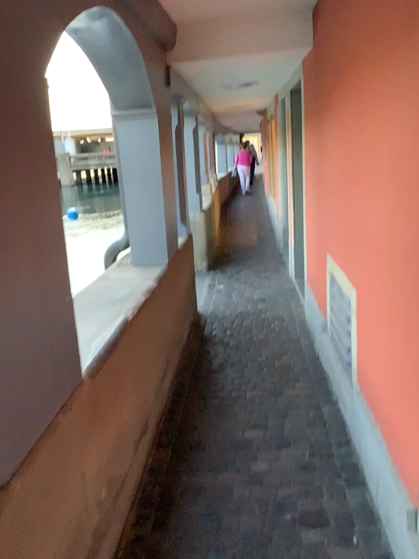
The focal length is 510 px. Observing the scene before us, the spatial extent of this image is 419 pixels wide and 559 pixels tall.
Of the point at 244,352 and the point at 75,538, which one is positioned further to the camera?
the point at 244,352

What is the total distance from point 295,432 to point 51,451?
1.50 meters

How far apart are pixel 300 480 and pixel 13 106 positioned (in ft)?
5.94

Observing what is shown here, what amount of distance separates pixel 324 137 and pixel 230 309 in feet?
6.57

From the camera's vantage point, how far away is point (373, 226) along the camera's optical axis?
6.35 ft

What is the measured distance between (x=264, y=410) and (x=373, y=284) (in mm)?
1162

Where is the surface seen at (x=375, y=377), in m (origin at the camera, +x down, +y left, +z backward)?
(0.34, -0.59, -1.82)

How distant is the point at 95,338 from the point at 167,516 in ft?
2.53

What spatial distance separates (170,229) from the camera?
3.79m

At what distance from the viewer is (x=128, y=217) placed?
327 centimetres

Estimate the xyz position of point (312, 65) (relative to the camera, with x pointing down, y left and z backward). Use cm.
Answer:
(-126, -61, -304)

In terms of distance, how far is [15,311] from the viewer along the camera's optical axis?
4.01 ft

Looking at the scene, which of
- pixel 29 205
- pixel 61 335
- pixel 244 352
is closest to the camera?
pixel 29 205

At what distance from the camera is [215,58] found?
3.47m

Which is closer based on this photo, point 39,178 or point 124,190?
point 39,178

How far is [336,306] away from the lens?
9.24ft

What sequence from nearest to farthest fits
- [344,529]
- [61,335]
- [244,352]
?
1. [61,335]
2. [344,529]
3. [244,352]

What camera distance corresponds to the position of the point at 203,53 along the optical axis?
3.46 metres

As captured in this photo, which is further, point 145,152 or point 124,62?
point 145,152

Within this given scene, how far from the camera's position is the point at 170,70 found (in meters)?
3.64

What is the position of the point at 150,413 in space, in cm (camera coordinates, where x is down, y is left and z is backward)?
(68, 30, -261)

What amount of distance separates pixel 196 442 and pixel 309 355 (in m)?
1.26

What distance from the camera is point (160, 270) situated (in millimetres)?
3260
